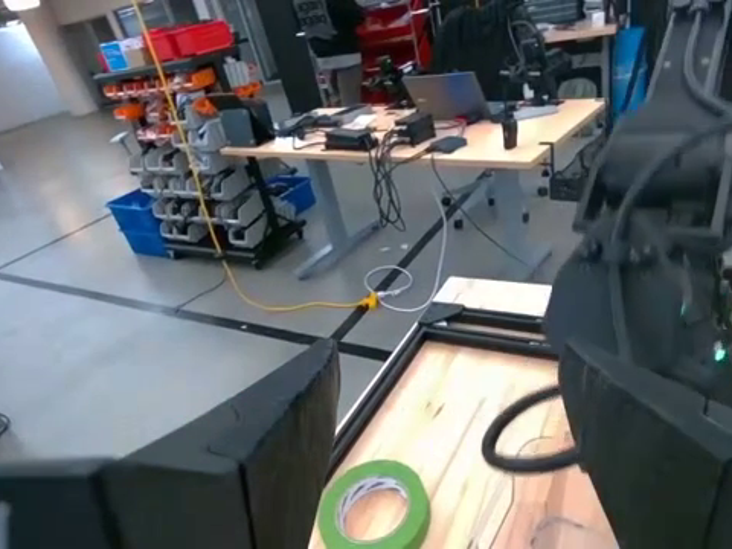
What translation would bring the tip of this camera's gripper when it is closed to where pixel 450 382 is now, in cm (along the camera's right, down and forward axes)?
(10.3, 13.5, 59.4)

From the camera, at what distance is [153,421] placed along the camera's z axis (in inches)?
85.48

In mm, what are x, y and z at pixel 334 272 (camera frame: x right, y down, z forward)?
(-177, -12, 2937)

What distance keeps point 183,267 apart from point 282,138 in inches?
54.27

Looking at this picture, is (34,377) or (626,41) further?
(626,41)

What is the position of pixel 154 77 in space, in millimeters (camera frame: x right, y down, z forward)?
(-1175, -1105, 2870)

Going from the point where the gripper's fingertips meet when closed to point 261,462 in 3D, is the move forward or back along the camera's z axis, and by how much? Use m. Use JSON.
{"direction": "back", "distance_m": 0.042}

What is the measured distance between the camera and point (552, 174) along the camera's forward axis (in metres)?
1.684

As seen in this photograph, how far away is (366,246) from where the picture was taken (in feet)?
10.289

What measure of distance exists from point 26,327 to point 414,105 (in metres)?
2.715

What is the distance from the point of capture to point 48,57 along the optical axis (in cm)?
631.8

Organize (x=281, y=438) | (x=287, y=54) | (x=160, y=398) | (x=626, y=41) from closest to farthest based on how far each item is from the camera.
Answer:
1. (x=281, y=438)
2. (x=160, y=398)
3. (x=626, y=41)
4. (x=287, y=54)

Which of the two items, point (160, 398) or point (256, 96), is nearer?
point (160, 398)

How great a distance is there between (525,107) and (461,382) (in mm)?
1755

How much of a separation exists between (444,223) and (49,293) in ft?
9.046

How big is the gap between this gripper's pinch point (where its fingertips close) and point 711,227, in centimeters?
21.7

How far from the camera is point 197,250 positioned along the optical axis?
3.433 meters

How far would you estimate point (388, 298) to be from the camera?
8.420 feet

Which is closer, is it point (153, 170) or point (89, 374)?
point (89, 374)

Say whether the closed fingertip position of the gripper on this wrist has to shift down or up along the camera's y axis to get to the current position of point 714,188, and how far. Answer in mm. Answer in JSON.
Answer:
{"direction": "up", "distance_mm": 67}

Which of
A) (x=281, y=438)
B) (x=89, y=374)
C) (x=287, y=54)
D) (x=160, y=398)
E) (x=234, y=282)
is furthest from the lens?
(x=287, y=54)

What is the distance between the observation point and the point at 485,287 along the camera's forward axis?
0.875 meters

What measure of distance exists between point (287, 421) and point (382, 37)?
5257 millimetres

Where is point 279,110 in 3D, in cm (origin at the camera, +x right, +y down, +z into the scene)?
(-91.2, -175.6, 540.2)

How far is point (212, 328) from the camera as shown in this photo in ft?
8.923

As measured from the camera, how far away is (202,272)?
131.83 inches

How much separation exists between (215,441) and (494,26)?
3103 millimetres
